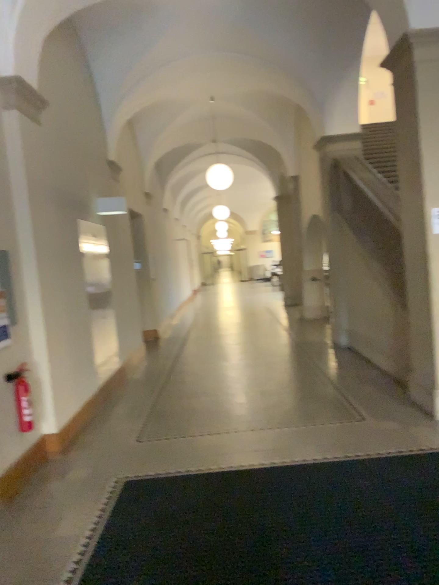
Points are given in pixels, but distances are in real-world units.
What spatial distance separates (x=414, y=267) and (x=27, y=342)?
348 centimetres

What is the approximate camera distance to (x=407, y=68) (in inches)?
164

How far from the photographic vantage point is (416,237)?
4.36 m

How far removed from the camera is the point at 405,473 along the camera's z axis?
3.25 m

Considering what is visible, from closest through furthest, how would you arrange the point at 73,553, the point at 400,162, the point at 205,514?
the point at 73,553 → the point at 205,514 → the point at 400,162

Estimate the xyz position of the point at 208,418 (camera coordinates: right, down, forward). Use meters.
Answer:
(-0.10, 1.29, 4.73)

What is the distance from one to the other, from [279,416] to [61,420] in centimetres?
203

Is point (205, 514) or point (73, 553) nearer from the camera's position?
point (73, 553)

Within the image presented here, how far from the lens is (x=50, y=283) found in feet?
14.5

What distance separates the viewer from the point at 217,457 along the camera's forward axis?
3.82 m

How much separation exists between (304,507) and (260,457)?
32.0 inches

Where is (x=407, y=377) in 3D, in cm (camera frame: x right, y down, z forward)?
(193, 93, 494)

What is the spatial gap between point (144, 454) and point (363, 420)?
1933 millimetres

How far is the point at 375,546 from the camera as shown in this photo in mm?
2518

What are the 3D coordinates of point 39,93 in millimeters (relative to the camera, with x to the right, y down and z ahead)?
(-1662, -1781, 4465)

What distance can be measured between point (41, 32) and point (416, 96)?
11.2 ft

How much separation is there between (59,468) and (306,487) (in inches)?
79.7

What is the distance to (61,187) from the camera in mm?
4883

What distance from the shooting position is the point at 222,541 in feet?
8.82

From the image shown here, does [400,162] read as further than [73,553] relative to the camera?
Yes

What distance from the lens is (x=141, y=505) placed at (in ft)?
10.4

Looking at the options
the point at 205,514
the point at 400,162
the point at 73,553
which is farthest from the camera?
the point at 400,162
